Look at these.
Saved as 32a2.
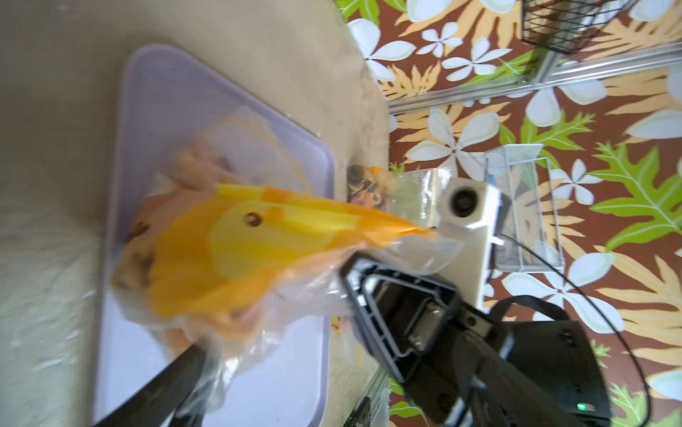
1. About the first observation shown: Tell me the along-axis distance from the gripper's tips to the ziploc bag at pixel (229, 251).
~0.026 meters.
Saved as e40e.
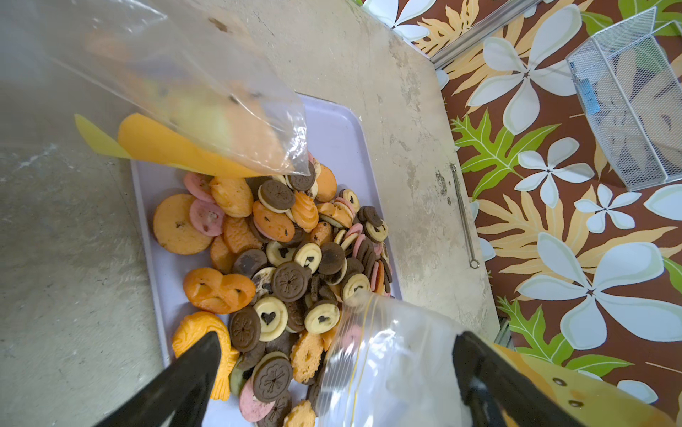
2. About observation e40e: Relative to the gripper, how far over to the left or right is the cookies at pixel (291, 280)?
Left by 0.039 meters.
